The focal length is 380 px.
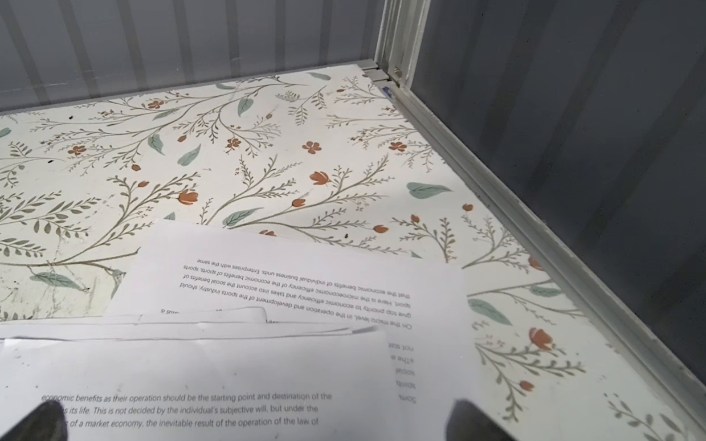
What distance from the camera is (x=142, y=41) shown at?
0.376m

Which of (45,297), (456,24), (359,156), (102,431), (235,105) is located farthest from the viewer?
(456,24)

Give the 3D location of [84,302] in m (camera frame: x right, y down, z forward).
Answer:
(-0.164, 0.048, 0.205)

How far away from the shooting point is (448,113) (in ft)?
1.504

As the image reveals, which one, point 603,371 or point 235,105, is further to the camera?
point 235,105

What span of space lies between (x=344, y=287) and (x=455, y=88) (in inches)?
11.05

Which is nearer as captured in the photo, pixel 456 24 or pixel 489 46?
pixel 489 46

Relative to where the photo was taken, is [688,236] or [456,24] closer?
[688,236]

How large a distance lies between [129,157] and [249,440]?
24.1cm

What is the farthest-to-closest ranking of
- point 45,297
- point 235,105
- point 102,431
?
point 235,105 → point 45,297 → point 102,431

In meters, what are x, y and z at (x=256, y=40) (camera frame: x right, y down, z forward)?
(-0.115, -0.199, 0.432)

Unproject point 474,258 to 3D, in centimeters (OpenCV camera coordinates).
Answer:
(7.3, 2.2, 27.6)

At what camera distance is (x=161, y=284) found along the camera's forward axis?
0.222 m

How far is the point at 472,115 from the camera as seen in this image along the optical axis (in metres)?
0.425

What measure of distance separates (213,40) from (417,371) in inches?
15.00

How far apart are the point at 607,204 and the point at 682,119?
67 millimetres

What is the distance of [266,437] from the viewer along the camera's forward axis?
178 mm

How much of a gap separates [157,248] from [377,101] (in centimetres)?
25.8

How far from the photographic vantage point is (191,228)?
0.256m

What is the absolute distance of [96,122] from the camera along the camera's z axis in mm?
326

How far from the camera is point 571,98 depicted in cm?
33.0

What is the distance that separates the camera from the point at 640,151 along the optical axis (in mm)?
297

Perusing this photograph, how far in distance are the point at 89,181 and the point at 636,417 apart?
0.364 m
